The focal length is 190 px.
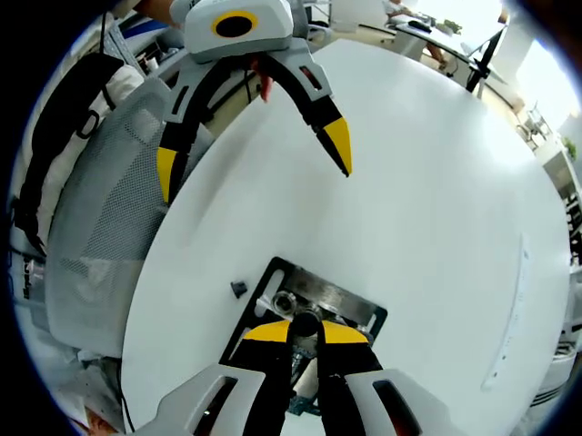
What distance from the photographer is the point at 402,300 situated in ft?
0.61

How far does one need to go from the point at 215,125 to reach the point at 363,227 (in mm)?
1559

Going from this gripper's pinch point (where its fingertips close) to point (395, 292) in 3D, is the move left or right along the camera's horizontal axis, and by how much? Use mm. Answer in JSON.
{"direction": "right", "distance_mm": 102}

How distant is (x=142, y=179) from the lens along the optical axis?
0.22 m

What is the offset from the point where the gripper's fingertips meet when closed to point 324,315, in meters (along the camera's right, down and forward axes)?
(0.015, 0.008, 0.021)

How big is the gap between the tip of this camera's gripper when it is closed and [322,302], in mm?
28

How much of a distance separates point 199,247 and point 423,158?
338 mm

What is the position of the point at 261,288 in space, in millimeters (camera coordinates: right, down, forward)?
(-41, 62, 196)

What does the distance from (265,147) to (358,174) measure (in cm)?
13.2

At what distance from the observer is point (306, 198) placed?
0.23 meters

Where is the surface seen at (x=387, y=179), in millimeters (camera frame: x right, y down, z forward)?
(114, -66, 227)

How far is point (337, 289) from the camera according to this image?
0.15 meters

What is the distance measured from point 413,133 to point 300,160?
0.20 m

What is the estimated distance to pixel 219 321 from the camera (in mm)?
191

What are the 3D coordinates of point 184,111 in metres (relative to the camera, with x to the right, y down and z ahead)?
(-0.096, -0.098, 0.115)

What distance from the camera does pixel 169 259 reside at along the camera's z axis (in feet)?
0.70

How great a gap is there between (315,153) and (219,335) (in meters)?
0.26

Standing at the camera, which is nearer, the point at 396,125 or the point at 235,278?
the point at 235,278

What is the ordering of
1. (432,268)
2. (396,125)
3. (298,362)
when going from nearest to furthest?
1. (298,362)
2. (432,268)
3. (396,125)

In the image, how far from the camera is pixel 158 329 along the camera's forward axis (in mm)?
188

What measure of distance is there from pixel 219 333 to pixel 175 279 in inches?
3.59

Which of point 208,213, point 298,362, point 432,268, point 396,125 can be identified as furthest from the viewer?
point 396,125

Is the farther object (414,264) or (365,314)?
(414,264)

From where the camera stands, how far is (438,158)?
0.768 feet

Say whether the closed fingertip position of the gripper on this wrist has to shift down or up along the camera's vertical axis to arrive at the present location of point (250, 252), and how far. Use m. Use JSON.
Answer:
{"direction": "up", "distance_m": 0.036}

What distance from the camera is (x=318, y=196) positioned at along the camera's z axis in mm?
225

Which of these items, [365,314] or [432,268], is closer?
[365,314]
